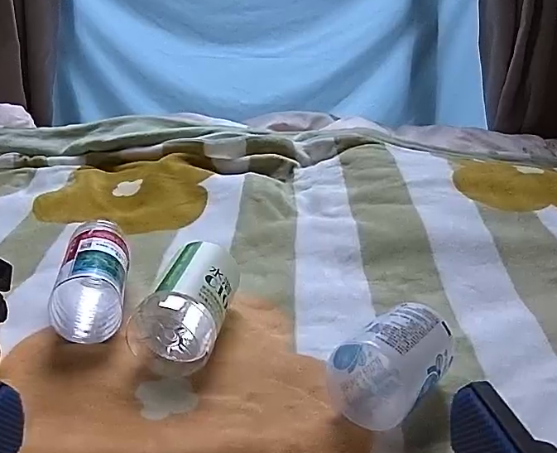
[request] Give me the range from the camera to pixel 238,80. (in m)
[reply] 1.199 meters.
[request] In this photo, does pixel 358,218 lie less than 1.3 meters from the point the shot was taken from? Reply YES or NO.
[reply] YES
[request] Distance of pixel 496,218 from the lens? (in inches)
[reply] Somewhere near 21.4 inches.
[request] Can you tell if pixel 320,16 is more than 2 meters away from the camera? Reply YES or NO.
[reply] NO
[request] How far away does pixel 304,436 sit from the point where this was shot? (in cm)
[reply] Roughly 29.1 centimeters.
